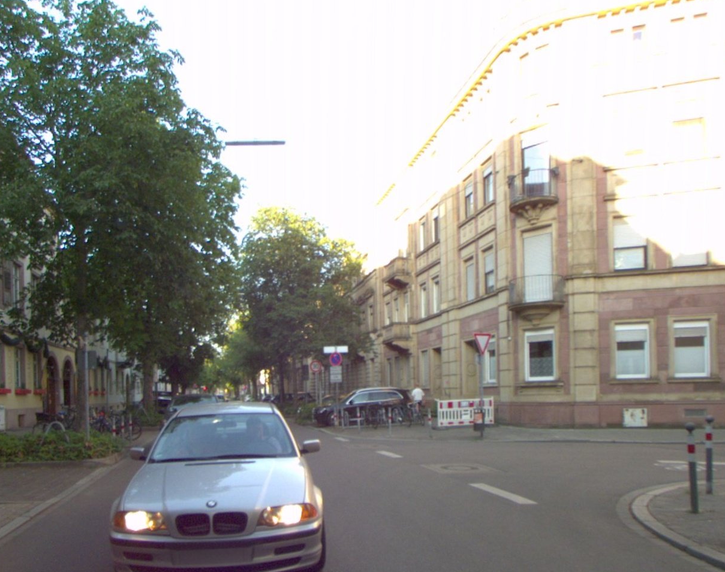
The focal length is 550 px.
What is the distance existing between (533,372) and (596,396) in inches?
84.5

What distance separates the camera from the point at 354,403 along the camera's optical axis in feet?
78.8

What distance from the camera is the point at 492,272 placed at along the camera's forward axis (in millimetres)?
23480

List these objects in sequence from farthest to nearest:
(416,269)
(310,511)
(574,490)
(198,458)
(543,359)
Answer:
(416,269), (543,359), (574,490), (198,458), (310,511)

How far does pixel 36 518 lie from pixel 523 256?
18.2m

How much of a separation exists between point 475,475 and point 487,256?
570 inches

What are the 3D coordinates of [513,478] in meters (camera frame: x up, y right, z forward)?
(-3.52, 2.71, 9.99)

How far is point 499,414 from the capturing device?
21194 mm

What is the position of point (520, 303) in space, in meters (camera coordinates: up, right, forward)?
(-0.79, 5.42, 20.75)

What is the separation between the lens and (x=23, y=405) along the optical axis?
2237cm

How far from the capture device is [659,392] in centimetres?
1917

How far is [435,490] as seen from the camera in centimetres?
860

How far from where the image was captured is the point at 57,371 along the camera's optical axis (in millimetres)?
28230

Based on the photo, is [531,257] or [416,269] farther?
[416,269]

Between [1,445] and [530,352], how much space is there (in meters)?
20.0

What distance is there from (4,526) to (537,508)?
283 inches

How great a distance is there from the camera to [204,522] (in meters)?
3.57

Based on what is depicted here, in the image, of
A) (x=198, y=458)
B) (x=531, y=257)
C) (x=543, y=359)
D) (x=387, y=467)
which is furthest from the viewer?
(x=543, y=359)

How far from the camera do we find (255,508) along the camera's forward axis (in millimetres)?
3827

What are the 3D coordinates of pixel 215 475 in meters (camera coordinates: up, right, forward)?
(-1.69, -1.32, 4.58)

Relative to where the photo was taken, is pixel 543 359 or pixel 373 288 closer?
pixel 543 359

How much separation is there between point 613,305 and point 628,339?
1218 mm
